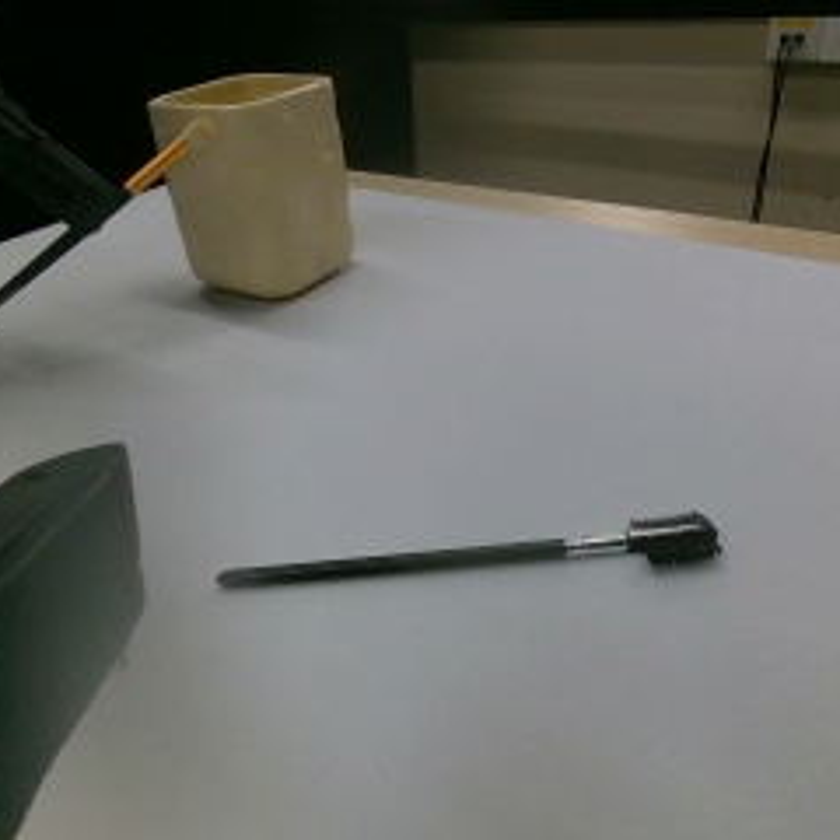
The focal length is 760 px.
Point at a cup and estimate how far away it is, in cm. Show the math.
Position in the image: (260, 183)
Opposite edges: (172, 208), (345, 165)
Apparent span = √((345 - 172)² + (208 - 165)²) = 178 px
Actual span ≈ 10.1 cm
Distance from the camera = focal length × actual span / apparent span = 760 × 10.1 / 178 = 43.1 cm
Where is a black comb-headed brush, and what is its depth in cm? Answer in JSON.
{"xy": [677, 540], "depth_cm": 24.1}
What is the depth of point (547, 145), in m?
1.619
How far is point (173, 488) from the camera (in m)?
0.299
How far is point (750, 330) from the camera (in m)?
0.362
